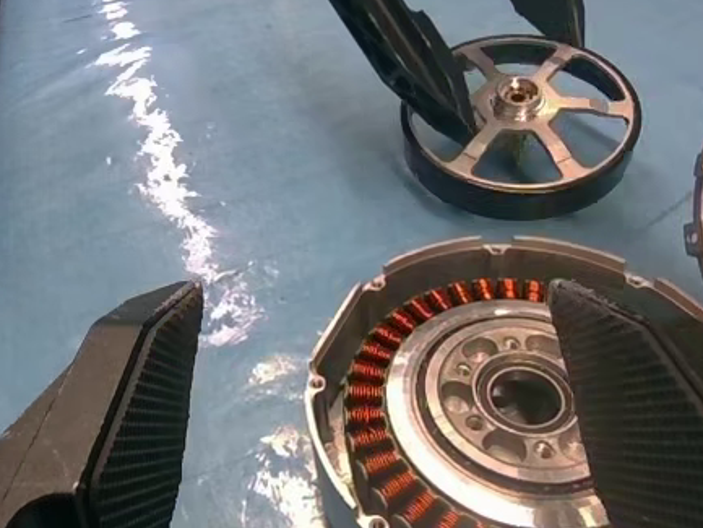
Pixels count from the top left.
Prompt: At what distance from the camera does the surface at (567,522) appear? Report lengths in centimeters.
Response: approx. 12.3 cm

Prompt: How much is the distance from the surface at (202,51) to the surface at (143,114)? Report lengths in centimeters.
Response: approx. 7.4 cm

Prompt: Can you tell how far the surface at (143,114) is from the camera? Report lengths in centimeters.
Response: approx. 31.6 cm

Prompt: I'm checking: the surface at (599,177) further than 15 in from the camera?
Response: no

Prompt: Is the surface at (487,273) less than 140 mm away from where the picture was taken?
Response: no

